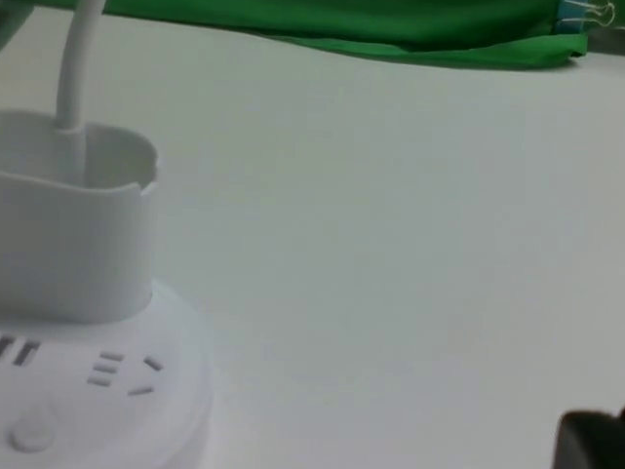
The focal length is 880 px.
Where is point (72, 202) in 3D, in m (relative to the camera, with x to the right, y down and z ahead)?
(-0.077, -0.010, 0.282)

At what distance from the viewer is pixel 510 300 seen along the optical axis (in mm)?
393

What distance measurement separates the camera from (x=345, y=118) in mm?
521

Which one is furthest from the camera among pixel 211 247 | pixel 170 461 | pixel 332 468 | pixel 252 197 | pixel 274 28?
pixel 274 28

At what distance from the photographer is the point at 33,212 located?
0.936ft

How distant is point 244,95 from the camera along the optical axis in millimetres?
531

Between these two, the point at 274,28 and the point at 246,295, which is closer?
the point at 246,295

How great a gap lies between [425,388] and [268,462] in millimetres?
73

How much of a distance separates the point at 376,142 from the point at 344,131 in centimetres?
2.0

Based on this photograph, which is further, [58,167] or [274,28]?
[274,28]

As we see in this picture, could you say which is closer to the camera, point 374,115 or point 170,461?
point 170,461

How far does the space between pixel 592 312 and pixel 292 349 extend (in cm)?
13.9

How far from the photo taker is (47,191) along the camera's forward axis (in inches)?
11.06

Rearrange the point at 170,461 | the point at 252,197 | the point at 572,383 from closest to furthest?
the point at 170,461 → the point at 572,383 → the point at 252,197

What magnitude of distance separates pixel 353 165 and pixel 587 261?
5.12 inches

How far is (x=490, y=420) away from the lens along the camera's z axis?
1.081 feet

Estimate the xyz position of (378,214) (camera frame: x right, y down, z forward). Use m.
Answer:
(0.033, -0.010, 0.437)

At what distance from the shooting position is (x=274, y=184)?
1.478 ft

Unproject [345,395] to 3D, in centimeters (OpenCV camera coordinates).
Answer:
(1.2, 6.0, 33.1)

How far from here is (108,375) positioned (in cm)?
28.8

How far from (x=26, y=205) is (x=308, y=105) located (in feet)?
0.881

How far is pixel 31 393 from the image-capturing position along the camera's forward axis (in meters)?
0.277

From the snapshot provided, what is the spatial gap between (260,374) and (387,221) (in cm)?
12.8
